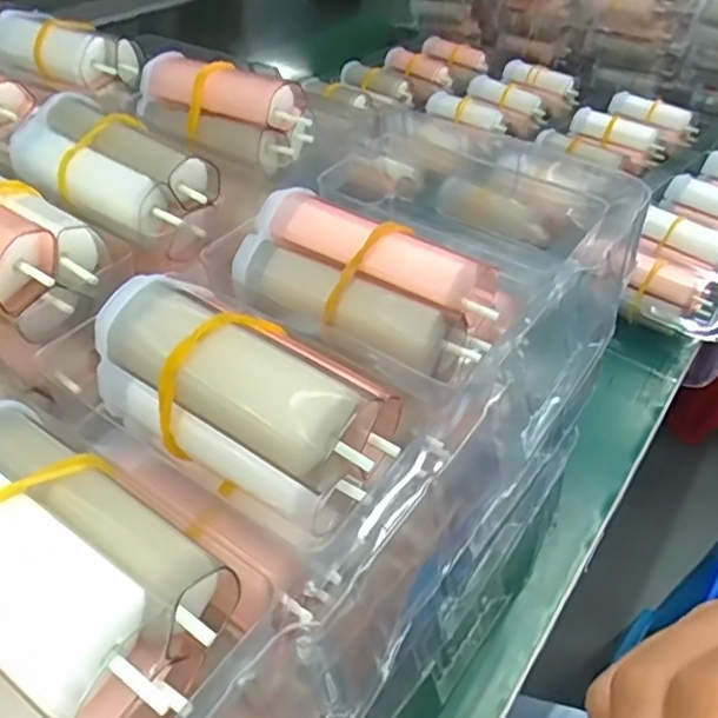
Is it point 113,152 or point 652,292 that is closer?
point 113,152

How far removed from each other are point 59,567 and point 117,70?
24.0 cm

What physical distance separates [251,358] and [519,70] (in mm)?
510

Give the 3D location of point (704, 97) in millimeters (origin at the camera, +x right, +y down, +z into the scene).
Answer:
(299, -227, 573)

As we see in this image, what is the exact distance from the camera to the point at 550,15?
595mm

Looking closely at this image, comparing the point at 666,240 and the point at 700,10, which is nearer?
the point at 666,240

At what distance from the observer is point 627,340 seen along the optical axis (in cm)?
35.4

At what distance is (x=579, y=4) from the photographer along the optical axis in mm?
578

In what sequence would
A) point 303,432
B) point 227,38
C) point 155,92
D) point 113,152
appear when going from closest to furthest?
point 303,432 → point 113,152 → point 155,92 → point 227,38

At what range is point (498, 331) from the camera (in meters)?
0.215

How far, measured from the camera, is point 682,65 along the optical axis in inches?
22.27

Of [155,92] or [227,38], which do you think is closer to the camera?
[155,92]

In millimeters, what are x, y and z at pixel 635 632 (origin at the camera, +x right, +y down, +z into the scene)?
(371, 368, 889)

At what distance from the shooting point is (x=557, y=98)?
0.551 meters

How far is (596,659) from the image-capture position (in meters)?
0.963

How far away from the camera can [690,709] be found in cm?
14.0

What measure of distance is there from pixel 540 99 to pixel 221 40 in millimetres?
1233

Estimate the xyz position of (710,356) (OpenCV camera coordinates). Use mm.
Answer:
(172, -1, 324)

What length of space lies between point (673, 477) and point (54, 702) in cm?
112.8

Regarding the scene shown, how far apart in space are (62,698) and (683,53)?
640 mm

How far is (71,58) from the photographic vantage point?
275 mm

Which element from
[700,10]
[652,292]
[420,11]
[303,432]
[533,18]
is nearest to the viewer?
[303,432]

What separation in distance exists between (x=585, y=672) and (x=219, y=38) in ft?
4.821
